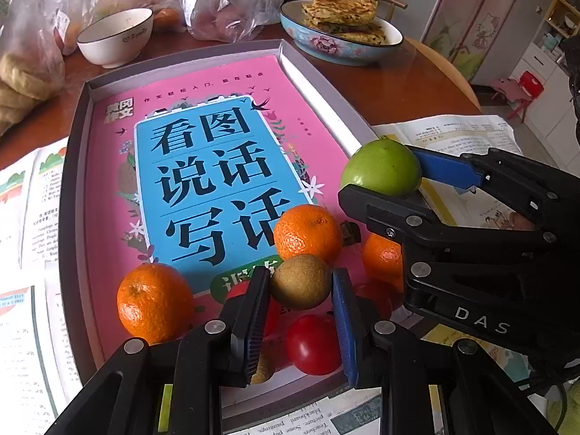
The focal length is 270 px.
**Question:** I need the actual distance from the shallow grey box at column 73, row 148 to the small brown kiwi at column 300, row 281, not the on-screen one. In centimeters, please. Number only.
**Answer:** 19.8

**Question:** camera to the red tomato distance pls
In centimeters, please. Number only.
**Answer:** 11.5

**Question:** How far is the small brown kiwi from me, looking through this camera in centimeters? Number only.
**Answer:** 11.0

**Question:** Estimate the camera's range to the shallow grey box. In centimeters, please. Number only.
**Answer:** 15.5

